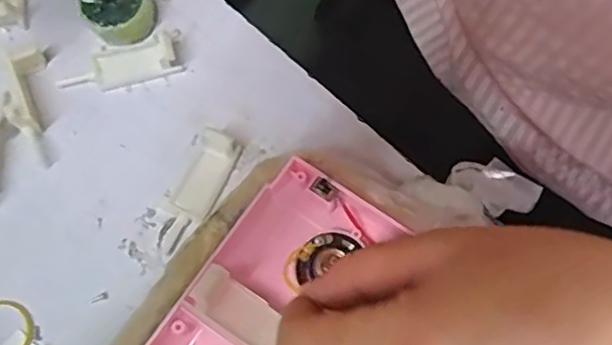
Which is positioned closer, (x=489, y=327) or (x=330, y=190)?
(x=489, y=327)

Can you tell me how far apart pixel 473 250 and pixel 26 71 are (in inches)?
9.20

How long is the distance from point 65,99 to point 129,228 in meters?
0.073

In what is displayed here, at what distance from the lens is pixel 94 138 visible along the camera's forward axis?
29.2 centimetres

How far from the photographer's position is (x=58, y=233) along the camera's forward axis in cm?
27.8

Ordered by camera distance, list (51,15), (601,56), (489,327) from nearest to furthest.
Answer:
1. (489,327)
2. (601,56)
3. (51,15)

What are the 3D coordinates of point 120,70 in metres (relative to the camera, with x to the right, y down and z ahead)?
(-0.090, -0.050, 0.299)

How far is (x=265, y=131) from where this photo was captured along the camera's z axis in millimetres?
291

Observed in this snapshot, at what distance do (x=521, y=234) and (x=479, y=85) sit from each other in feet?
0.518

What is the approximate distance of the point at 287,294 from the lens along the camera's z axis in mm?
236

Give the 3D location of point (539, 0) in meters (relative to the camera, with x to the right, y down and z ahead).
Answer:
(0.091, -0.067, 0.232)

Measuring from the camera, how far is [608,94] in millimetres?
243

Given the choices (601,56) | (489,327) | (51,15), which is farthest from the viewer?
(51,15)

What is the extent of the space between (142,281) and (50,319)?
0.136 ft

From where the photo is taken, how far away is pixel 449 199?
0.250 metres

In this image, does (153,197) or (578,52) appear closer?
(578,52)

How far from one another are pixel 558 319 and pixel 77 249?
0.687ft

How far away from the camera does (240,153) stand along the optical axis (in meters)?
0.287

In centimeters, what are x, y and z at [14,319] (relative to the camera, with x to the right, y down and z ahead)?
(-12.6, 6.4, 26.6)

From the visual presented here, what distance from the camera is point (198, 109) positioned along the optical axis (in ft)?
0.979

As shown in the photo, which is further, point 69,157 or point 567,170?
point 567,170

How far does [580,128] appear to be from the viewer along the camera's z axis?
29.8 centimetres

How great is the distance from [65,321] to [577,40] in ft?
0.797
